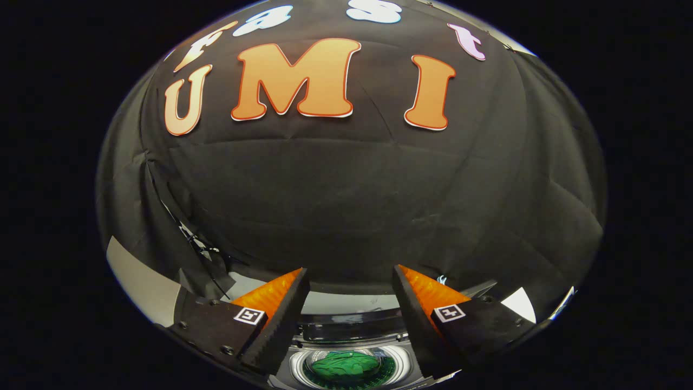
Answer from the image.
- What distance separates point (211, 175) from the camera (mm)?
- Point (211, 175) sits about 550 mm away.
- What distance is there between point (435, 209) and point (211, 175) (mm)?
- I'd say 944 mm.
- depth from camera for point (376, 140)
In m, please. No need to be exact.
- 0.52 m.
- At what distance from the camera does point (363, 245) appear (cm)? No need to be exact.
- Roughly 78 cm from the viewpoint.
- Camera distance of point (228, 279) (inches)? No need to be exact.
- The depth is 40 in.
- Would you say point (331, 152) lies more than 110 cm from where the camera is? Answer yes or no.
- no
